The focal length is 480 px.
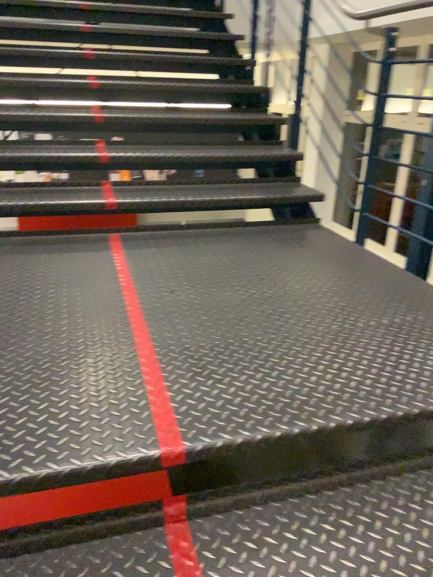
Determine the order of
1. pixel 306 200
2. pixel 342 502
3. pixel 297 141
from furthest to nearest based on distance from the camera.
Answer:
pixel 297 141
pixel 306 200
pixel 342 502

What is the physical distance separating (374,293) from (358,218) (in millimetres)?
766

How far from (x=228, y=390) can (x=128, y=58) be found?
288 centimetres

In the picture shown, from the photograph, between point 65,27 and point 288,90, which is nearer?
point 288,90

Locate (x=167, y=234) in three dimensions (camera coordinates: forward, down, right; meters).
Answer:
(2.34, -0.23, -0.24)

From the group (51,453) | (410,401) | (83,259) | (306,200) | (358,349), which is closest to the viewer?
(51,453)

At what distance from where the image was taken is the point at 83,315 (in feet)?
4.93

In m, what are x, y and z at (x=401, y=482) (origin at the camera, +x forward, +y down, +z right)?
(1.14, 0.48, 0.44)

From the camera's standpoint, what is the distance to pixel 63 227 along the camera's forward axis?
7.50 feet

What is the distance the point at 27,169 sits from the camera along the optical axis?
253 centimetres

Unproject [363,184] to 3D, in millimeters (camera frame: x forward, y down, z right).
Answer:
(2324, -473, 716)

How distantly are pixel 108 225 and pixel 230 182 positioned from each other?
0.75 meters

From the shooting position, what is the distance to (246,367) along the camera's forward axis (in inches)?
49.7

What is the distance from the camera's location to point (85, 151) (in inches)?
105

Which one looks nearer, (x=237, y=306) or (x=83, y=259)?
(x=237, y=306)

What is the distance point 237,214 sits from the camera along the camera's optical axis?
254cm

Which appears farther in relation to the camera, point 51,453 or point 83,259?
point 83,259

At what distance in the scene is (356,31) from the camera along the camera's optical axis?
235cm

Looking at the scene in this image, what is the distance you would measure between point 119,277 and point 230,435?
941 mm

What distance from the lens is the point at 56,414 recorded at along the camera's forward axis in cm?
106

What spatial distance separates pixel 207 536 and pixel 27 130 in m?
2.40

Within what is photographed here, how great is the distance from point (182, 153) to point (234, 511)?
85.7 inches

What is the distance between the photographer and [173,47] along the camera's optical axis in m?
3.43
